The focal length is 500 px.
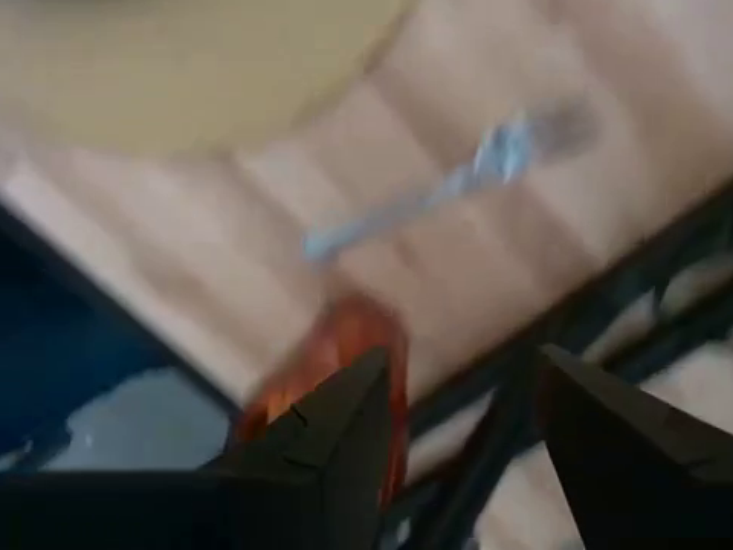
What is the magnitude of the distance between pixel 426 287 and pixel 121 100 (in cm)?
21.5

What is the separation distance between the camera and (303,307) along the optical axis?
34.0 centimetres

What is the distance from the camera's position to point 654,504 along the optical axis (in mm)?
59

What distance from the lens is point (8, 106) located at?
1.066ft

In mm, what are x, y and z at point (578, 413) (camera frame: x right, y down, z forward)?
(36, 23, 80)

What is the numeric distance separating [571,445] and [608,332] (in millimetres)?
236

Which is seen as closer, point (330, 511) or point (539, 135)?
point (330, 511)

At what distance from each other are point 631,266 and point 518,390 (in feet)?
0.322

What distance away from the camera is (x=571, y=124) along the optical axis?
261 millimetres

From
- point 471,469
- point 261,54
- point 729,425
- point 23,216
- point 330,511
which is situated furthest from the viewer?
point 23,216

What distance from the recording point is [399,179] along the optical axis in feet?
0.960

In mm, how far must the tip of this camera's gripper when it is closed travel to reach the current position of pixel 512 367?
212

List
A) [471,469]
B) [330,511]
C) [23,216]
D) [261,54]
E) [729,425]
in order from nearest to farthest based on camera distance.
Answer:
[330,511] → [471,469] → [261,54] → [729,425] → [23,216]

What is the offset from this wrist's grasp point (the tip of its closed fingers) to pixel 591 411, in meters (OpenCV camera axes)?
(0.015, 0.002, -0.032)

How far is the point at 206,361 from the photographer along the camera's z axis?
0.373 metres

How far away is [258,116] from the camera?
0.968 ft

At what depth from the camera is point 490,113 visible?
0.879ft

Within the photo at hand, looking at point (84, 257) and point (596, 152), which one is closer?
point (596, 152)

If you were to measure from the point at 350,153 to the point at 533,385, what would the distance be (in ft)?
0.554

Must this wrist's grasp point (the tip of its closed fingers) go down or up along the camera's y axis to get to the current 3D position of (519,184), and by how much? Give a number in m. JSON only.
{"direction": "up", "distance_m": 0.072}

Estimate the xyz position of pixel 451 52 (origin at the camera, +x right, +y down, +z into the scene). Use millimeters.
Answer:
(46, -119, 261)

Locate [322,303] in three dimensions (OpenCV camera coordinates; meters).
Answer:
(-0.028, 0.019, 0.336)

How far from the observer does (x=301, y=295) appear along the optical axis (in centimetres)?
33.6

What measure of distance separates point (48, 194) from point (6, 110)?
5.4cm

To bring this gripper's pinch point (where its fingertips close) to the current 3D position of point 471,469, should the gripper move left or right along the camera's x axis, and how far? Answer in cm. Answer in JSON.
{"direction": "right", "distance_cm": 3.3}

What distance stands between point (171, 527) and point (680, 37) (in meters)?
0.299

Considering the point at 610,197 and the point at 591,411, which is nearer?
the point at 591,411
